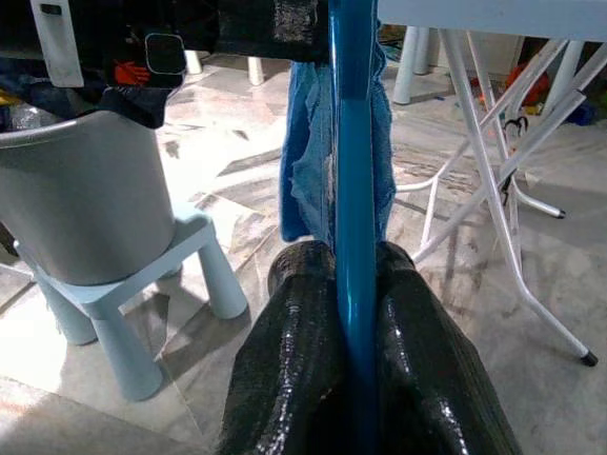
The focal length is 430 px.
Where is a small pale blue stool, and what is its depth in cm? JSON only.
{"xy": [87, 313], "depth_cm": 76.1}
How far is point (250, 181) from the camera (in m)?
1.483
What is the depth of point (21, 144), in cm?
55.3
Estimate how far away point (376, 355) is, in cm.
6.6
